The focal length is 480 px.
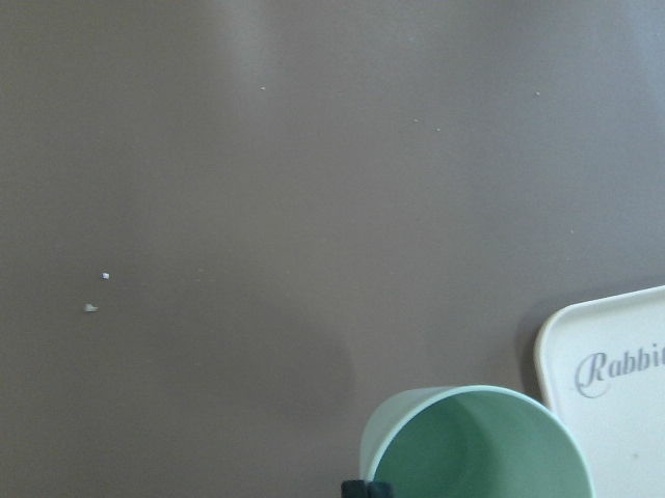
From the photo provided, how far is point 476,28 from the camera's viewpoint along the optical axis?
1.213ft

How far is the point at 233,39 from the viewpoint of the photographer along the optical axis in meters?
0.338

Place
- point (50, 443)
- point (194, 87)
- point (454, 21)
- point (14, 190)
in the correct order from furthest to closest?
point (454, 21), point (194, 87), point (14, 190), point (50, 443)

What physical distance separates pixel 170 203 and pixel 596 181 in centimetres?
30.3

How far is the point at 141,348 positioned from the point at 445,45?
300mm

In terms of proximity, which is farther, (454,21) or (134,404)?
(454,21)

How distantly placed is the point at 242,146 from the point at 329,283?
108 mm

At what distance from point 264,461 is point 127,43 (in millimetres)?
286

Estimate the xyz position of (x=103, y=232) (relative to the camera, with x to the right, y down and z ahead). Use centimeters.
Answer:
(-14.2, -1.2, 29.8)

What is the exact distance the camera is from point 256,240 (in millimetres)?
311

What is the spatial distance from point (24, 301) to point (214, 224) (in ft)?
0.388

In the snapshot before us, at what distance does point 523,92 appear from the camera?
36.4cm

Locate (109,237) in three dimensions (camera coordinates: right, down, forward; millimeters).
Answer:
(-138, -9, 298)

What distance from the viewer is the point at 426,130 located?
1.133ft

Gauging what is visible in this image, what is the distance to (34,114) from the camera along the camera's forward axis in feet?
1.006

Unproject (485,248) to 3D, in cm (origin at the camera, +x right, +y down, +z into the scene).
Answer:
(10.5, -0.2, 33.3)

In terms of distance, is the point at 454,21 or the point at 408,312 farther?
the point at 454,21

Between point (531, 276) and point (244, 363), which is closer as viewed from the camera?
point (244, 363)

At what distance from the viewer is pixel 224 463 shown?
0.923 feet

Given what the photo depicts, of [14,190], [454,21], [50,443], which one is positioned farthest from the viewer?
[454,21]

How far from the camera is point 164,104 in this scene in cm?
32.1

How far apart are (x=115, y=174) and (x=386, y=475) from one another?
239mm

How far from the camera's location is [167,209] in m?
0.307
